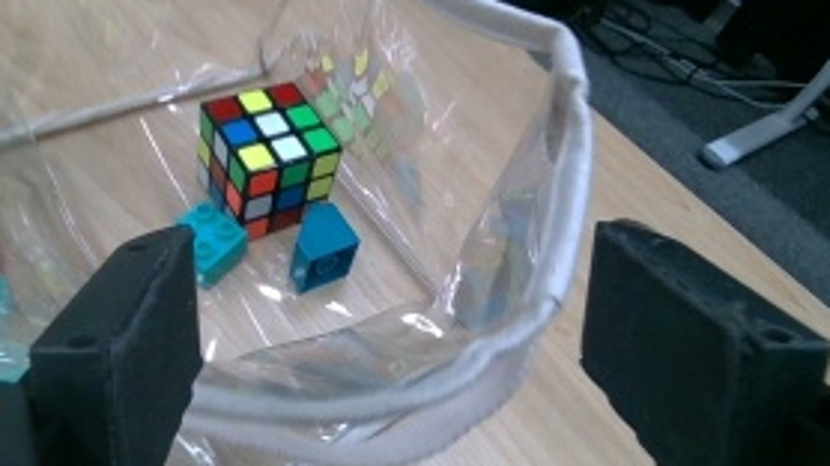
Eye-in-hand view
is the cube at [270, 150] over 100 millimetres wide
Yes or no?
no
What's the distance from my viewpoint to the cube at [270, 150] in mm? Number only.
323
